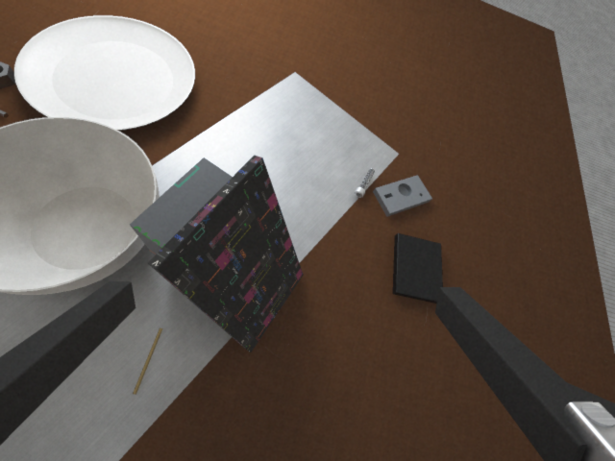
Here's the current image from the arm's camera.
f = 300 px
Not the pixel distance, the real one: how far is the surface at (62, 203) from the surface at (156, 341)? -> about 0.173 metres
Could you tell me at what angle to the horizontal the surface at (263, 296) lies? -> about 66°
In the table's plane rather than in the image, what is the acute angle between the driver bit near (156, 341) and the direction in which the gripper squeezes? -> about 79°
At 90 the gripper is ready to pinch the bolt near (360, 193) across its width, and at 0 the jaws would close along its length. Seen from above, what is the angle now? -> about 62°
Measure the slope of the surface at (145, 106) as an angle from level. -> about 0°
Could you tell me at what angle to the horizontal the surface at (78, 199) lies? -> about 0°
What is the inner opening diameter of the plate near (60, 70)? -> about 0.189 metres
